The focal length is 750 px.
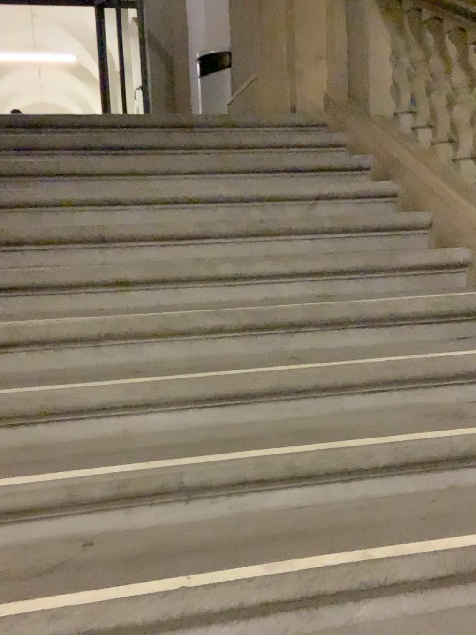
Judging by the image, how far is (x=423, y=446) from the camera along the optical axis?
6.37 feet

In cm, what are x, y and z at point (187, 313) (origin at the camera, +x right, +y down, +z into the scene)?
(-17, -1, 250)

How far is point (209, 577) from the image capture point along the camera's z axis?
1.51m

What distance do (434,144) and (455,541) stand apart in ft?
7.61

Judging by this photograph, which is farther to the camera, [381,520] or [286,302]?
[286,302]

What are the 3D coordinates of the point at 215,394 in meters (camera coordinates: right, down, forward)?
(-0.06, 0.22, 2.14)

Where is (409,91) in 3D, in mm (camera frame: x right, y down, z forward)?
(836, -1096, 3699)

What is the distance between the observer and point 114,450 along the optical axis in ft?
6.32

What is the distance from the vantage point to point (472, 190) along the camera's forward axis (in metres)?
3.13

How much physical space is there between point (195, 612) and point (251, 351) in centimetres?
99

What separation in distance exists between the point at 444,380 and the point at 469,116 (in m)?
1.37

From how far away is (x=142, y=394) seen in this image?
2.13 m

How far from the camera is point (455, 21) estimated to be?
10.4ft

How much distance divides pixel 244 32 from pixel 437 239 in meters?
2.14

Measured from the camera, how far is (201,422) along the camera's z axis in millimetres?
2034

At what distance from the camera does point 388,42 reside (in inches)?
151

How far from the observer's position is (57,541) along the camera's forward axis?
1.67m

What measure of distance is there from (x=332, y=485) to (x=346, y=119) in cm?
268

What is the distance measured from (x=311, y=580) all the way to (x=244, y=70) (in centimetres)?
364
